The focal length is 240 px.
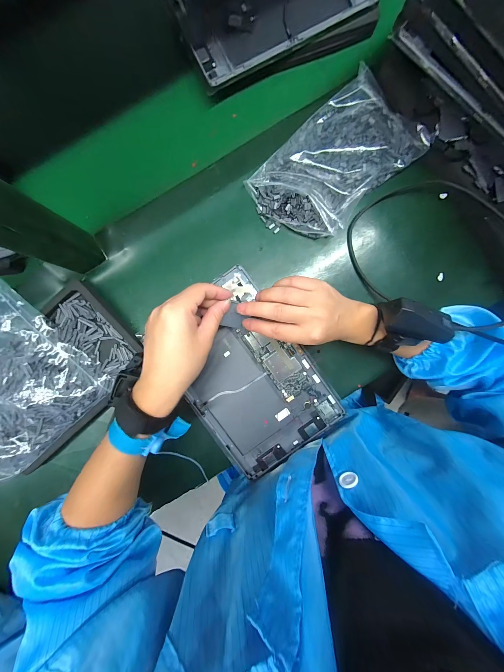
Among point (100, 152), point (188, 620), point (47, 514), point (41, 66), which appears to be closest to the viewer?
point (188, 620)

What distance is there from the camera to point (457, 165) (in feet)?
1.04

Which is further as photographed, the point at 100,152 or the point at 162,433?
the point at 100,152

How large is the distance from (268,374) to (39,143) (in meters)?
0.54

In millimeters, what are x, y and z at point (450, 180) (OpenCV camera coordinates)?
(271, -212, 326)

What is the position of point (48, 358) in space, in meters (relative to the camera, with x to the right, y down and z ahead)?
(-0.272, 0.031, 0.319)

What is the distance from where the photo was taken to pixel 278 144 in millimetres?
333

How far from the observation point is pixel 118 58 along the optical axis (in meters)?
0.45

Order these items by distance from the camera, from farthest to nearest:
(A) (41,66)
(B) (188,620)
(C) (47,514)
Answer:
(A) (41,66) → (C) (47,514) → (B) (188,620)

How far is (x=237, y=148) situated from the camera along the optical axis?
333mm

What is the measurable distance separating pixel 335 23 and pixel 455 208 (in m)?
0.30

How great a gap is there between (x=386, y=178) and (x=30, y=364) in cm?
54.6

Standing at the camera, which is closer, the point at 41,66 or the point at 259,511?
the point at 259,511

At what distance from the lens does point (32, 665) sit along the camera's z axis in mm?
182

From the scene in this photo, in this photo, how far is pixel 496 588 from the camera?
14.1 cm

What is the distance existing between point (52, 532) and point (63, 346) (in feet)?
0.69

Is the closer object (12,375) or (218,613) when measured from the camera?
(218,613)

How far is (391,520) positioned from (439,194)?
0.42 metres

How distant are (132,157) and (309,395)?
0.40 m

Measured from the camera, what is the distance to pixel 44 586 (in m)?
0.20

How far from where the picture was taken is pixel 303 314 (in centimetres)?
25.1

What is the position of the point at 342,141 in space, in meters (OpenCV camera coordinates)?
(0.123, -0.264, 0.324)

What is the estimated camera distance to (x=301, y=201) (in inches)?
13.13
